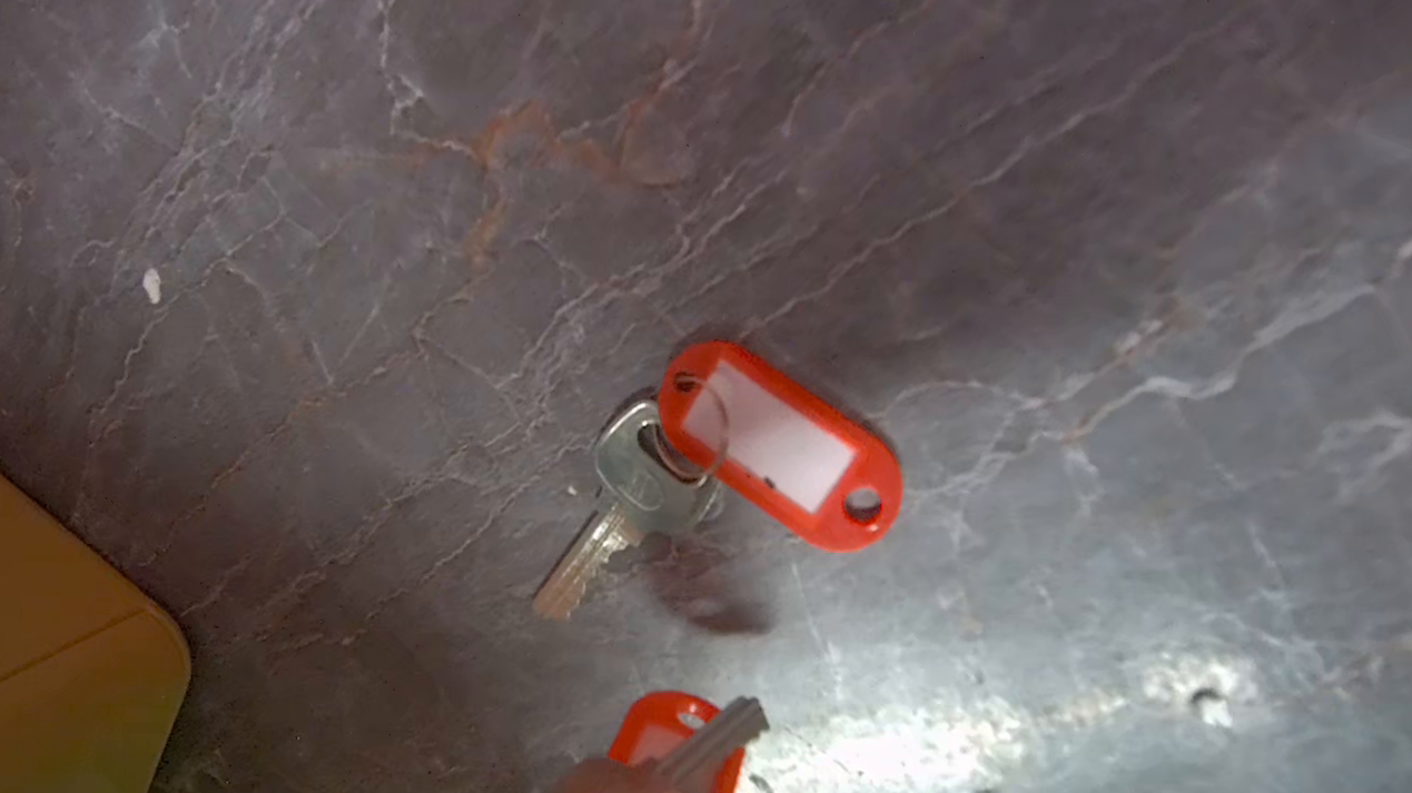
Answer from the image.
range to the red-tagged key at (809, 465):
14 centimeters
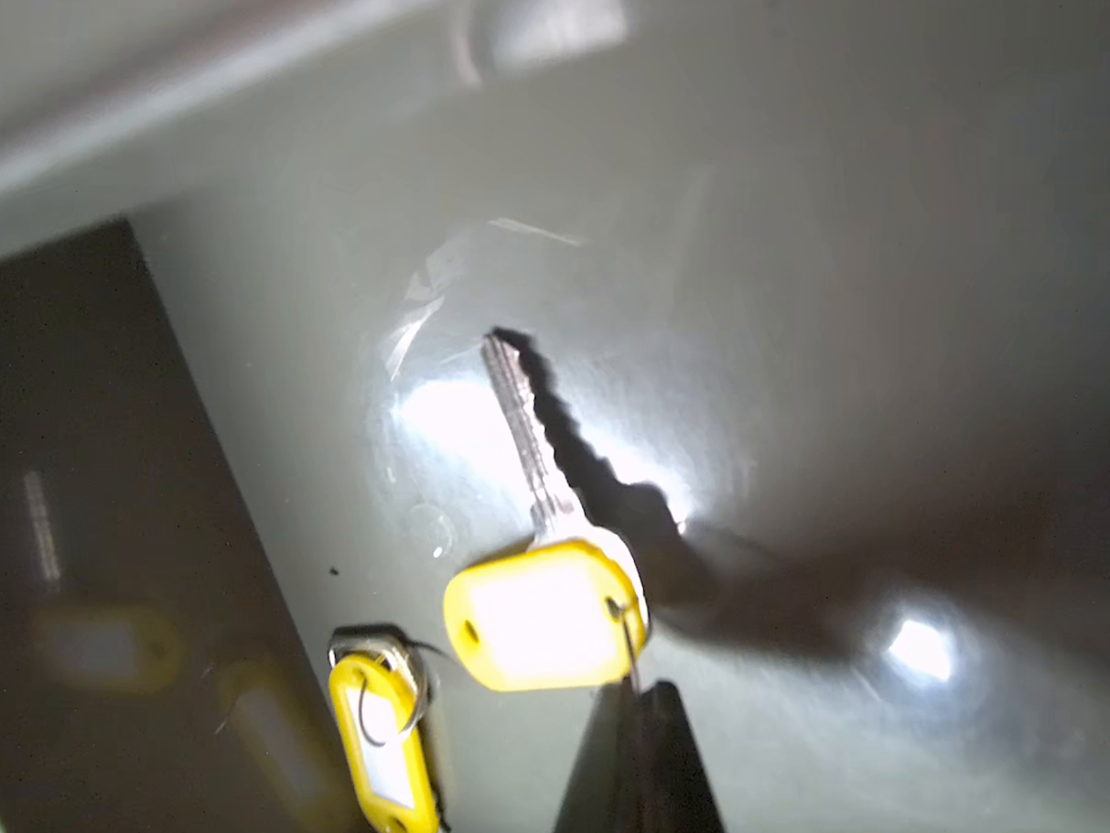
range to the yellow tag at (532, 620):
11 centimeters
